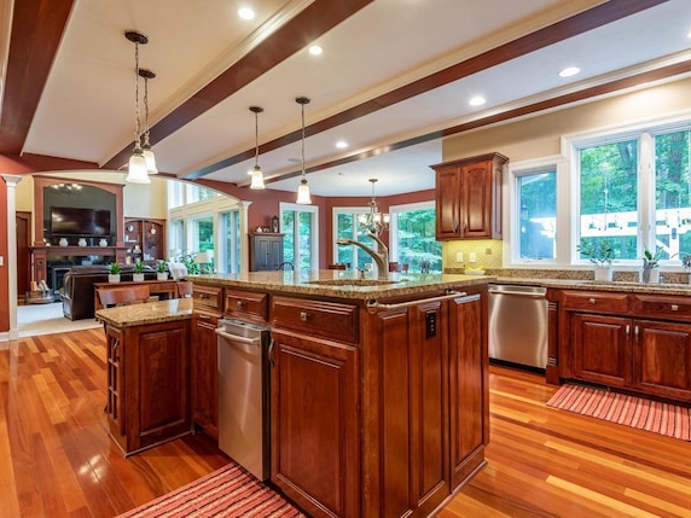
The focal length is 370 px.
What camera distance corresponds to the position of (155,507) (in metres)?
1.79

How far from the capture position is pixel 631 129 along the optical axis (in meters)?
3.36

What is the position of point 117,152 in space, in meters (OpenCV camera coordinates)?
(-3.27, -1.53, 5.43)

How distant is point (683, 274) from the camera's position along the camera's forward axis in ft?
10.2

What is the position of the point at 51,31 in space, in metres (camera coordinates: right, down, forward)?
(-1.91, -1.48, 2.47)

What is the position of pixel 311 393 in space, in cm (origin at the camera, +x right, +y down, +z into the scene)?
(-15, 58, 161)

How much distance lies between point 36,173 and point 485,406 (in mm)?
6717

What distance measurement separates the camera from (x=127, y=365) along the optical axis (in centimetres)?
220

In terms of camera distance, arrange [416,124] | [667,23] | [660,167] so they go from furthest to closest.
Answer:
[416,124] → [660,167] → [667,23]

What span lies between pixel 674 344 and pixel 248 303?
3071 millimetres

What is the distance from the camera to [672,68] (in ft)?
9.43

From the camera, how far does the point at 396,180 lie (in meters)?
7.55

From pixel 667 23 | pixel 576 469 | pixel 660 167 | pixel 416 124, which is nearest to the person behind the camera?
pixel 576 469

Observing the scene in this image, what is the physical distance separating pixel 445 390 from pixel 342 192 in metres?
7.72

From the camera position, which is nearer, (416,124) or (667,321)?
(667,321)

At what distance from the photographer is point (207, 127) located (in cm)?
454

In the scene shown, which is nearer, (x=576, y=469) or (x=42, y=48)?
(x=576, y=469)

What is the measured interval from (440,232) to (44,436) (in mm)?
4012

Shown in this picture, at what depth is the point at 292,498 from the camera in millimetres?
1739

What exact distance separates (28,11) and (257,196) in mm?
6110

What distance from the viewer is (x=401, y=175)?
279 inches

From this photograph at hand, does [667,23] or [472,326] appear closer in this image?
[472,326]

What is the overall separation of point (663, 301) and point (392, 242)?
21.7 ft
